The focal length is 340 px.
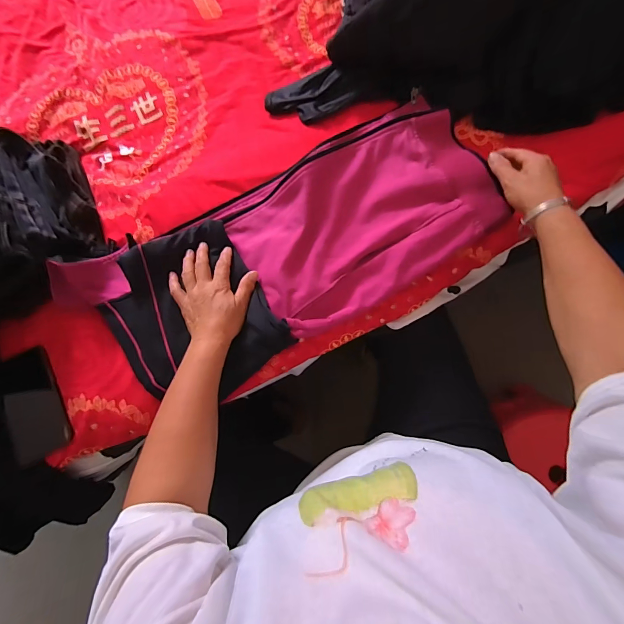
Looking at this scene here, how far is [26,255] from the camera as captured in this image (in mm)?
470

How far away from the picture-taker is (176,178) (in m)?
0.574

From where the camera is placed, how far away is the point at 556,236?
38.6 centimetres

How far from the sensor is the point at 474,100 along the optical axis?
50.8cm

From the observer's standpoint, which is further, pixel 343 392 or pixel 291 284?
pixel 343 392

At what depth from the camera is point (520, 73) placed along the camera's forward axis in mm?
473

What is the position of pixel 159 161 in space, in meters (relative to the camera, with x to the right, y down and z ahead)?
(-0.276, -0.273, 0.610)

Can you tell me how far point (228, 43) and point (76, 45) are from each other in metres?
0.314

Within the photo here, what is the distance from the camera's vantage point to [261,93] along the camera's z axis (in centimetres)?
62.1

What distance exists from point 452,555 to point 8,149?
77.7 centimetres

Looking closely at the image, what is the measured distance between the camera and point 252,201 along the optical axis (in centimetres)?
53.7

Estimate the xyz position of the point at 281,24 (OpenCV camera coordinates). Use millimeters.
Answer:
(-60, -564, 661)

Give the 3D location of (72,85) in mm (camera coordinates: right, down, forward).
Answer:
(-471, -445, 662)

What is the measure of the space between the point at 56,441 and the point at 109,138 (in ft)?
1.791

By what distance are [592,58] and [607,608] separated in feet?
2.093

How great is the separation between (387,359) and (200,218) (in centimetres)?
38.9

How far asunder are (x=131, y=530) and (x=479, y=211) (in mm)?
550

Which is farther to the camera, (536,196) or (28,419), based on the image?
(28,419)

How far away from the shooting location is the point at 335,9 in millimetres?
665

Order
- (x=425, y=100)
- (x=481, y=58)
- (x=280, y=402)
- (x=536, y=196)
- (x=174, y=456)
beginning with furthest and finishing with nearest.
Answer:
(x=280, y=402), (x=425, y=100), (x=481, y=58), (x=536, y=196), (x=174, y=456)

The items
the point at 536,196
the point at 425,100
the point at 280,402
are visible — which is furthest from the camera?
the point at 280,402

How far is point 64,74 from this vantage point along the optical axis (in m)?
0.671

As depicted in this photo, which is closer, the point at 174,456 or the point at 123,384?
the point at 174,456
